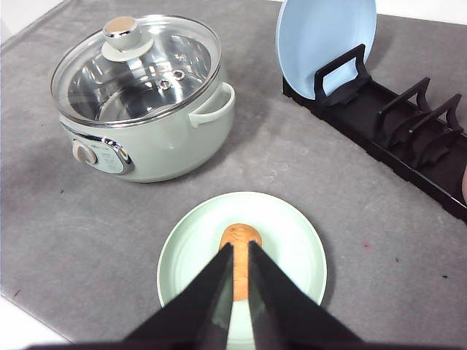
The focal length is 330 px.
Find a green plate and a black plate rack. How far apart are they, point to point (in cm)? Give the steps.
Green plate: at (292, 244), depth ~ 41.9 cm
Black plate rack: at (422, 154), depth ~ 45.4 cm
Offset in the image plane ~ 21.5 cm
Depth offset = 45.4 - 41.9 = 3.5 cm
Straight-line distance = sqrt(offset in the image plane**2 + depth offset**2) = sqrt(21.5**2 + 3.5**2) = 21.8 cm
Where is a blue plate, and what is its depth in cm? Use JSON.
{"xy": [317, 30], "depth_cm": 52.3}
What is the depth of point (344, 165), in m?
0.489
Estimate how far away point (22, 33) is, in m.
0.841
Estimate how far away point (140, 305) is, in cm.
40.2
